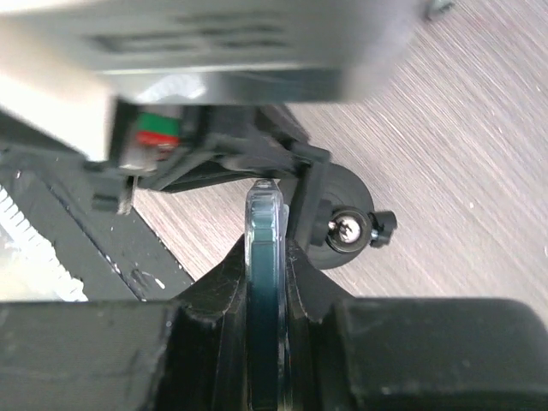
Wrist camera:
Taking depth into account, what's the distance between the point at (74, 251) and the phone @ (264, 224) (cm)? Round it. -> That's roughly 36 cm.
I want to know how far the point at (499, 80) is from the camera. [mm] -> The depth is 375 mm.
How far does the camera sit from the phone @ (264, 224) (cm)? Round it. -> Maybe 9 cm.
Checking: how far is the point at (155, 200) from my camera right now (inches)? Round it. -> 15 in or so.
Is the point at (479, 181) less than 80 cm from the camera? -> yep
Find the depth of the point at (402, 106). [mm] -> 376 mm from the camera.
